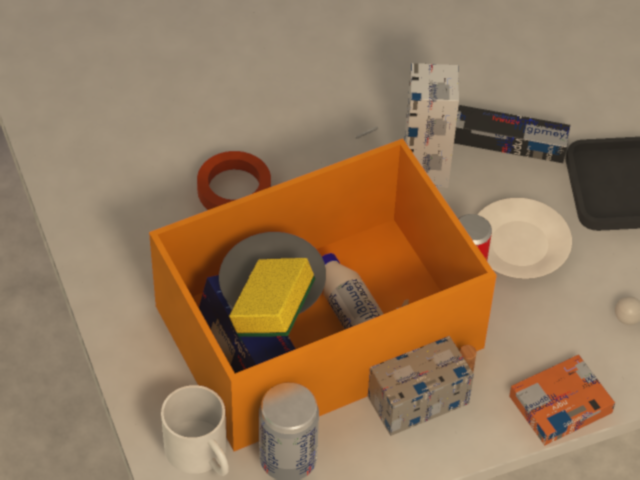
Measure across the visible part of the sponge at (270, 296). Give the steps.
Physical span ≈ 8.1 cm
Edges: (246, 284), (299, 310)
Apparent span = sqrt((299 - 246)^2 + (310 - 284)^2) = 59 px
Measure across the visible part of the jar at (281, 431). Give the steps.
Physical span ≈ 7.3 cm
Edges: (259, 431), (317, 431)
Apparent span = 317 - 259 = 58 px
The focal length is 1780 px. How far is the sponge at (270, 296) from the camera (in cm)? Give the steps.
Distance from the camera = focal length * physical span / apparent span = 1780 * 8.1 / 59 = 244.4 cm
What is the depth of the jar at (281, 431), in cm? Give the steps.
Distance from the camera = focal length * physical span / apparent span = 1780 * 7.3 / 58 = 224.0 cm
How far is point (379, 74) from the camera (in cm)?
276.3
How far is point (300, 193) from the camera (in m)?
2.430
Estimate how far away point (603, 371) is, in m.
2.437
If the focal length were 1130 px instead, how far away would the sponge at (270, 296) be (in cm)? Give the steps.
Distance from the camera = focal length * physical span / apparent span = 1130 * 8.1 / 59 = 155.1 cm
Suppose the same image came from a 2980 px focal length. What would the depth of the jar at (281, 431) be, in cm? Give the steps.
Distance from the camera = focal length * physical span / apparent span = 2980 * 7.3 / 58 = 375.1 cm
